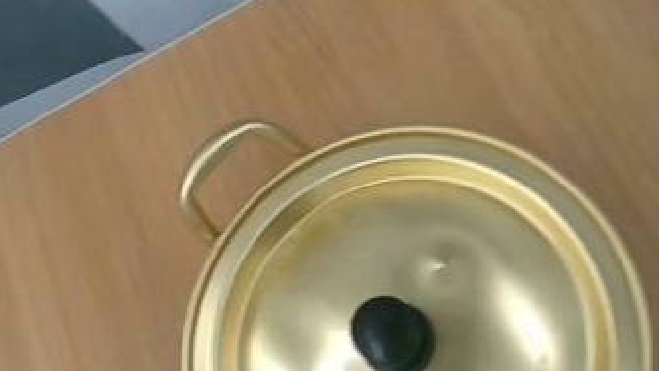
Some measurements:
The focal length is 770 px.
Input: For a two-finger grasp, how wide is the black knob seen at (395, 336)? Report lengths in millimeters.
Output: Looks like 30 mm.
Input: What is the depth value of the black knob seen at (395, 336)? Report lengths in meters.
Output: Looks like 0.253 m.
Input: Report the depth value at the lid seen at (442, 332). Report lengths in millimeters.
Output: Estimated at 284 mm.
